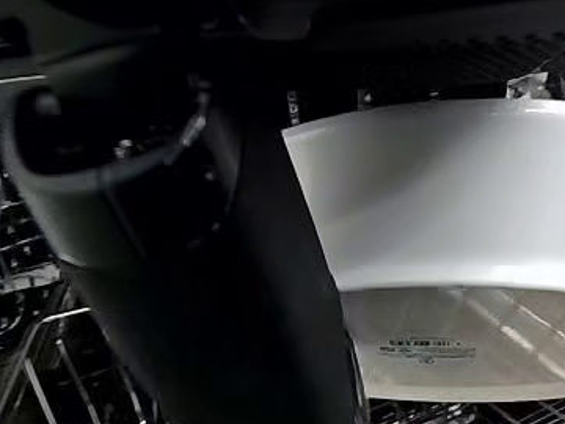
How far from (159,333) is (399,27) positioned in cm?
5.0

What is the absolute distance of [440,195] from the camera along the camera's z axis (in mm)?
100

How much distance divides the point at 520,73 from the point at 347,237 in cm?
5.1

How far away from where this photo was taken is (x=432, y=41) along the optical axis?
64mm

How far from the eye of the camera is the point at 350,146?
10.9cm

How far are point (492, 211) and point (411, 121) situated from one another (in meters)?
0.026

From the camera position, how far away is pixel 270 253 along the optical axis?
63mm

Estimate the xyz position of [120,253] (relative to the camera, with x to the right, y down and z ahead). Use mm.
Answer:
(-18, 5, 58)

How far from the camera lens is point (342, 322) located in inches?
3.36

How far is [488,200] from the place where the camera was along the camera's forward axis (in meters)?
0.097

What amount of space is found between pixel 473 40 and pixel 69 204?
0.054 m

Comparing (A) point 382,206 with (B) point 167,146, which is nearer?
(B) point 167,146

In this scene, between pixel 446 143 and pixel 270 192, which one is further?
pixel 446 143

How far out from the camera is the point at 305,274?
7.1cm

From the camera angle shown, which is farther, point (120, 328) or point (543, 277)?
point (543, 277)

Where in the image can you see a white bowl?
(518, 242)

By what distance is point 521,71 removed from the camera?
0.248 ft

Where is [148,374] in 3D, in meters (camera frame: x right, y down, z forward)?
(-0.019, 0.024, 0.071)
